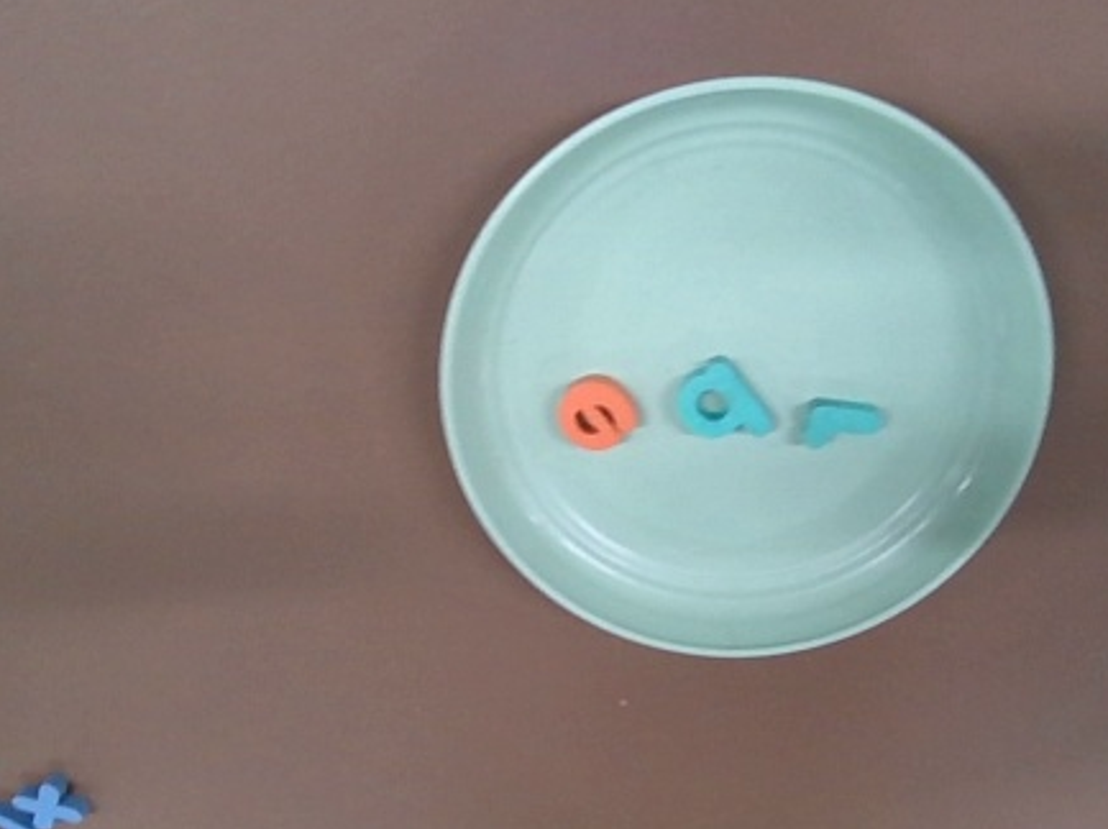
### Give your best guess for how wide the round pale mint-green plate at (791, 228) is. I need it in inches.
7.7 in

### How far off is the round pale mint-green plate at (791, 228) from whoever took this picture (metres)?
0.316 m

